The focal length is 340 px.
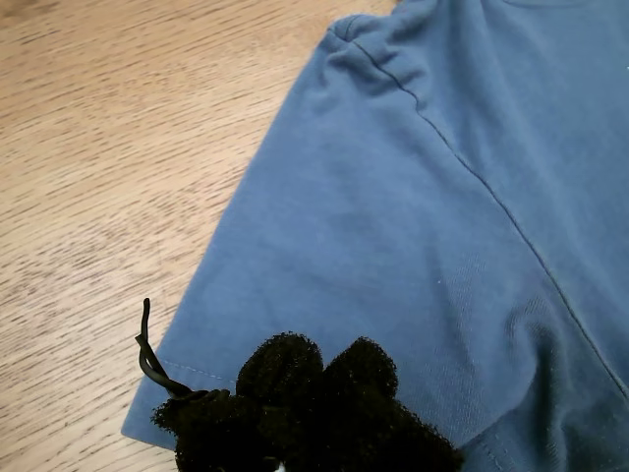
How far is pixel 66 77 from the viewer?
0.169 m

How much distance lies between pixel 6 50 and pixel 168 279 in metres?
0.153

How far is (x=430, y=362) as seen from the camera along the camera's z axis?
5.00 inches

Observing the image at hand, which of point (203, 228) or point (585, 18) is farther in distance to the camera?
point (585, 18)

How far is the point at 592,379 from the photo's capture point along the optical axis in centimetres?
12.3

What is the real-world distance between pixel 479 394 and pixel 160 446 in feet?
0.372

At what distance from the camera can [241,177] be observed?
157mm

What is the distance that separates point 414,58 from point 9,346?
0.219m

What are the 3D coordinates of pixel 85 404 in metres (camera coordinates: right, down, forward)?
(-0.084, 0.063, 0.123)

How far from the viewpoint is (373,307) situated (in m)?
0.135

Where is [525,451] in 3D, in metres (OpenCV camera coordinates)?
(0.072, 0.076, 0.116)

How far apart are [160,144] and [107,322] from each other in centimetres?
8.2

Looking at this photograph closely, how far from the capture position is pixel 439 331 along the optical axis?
0.131 m

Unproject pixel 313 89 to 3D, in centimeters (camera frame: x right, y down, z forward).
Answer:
(-0.2, -7.2, 17.3)

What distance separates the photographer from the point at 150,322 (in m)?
0.134

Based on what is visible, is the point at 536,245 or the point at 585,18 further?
the point at 585,18

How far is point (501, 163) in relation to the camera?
0.158 meters

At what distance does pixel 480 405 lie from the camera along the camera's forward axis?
0.120 metres

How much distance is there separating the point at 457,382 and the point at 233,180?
0.123m

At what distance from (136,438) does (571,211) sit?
0.200 m
